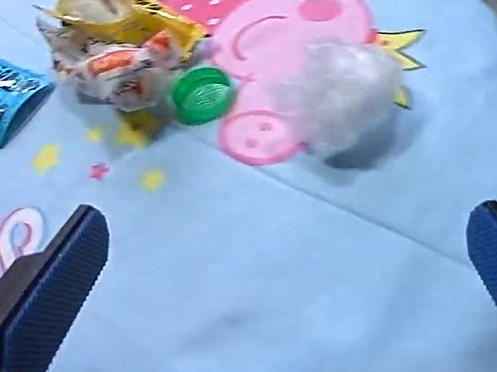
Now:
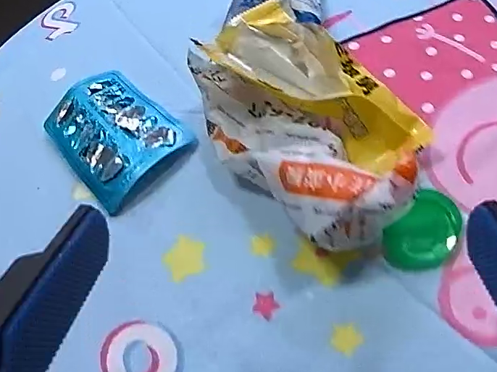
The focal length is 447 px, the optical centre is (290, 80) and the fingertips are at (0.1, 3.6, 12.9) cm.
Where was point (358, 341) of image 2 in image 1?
[161, 179]
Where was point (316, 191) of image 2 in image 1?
[106, 68]
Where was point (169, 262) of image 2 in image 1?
[36, 164]
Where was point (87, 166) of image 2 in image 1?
out of view
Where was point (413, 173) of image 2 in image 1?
[167, 41]
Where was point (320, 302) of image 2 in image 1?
[135, 160]
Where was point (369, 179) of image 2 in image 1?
[135, 50]
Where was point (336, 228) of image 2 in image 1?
[126, 91]
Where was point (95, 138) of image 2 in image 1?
out of view
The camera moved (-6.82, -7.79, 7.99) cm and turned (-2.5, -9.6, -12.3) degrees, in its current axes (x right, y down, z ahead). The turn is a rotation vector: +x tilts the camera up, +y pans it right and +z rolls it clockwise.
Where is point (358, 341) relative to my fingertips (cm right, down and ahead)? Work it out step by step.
Match in image 1: (161, 179)
Lens distortion: too large to triangulate
Depth ≈ 16.3 cm
Right of the camera ≈ 2.8 cm
Down from the camera ≈ 11.0 cm
From the fingertips = (right, down, depth) - fingertips = (2.8, 11.0, 16.3) - (0.1, 3.6, 12.9) = (2.7, 7.4, 3.4) cm
If I closed now, would that point be between the fingertips? no
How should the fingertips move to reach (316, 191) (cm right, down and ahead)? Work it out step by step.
Match in image 1: (106, 68)
Lens distortion: large, but it mostly cancels out here
With the camera's turn undone = (106, 68) rotated by (2.5, 9.6, 12.3) degrees = (196, 20)
Disparity in y = 20 - 191 = -171 px
Pixels from centre = 20 - 80 = -60 px
Depth = (focal length × move down - pixels from centre × move ahead) / disparity = (447 × (-7.79) - (-60) × 7.99) / (-171) = (-3482.13 - (-479.4)) / (-171) = -3002.73 / (-171) = 17.6 cm
Right of the camera = (x - centre x) × depth / focal length = (316 - 290) × 17.6 / 447 = 1.0 cm
Down from the camera = (y - centre y) × depth / focal length = (191 - 80) × 17.6 / 447 = 4.4 cm
From the fingertips = (right, down, depth) - fingertips = (1.0, 4.4, 17.6) - (0.1, 3.6, 12.9) = (0.9, 0.8, 4.7) cm
If I closed now, would that point be between the fingertips? no
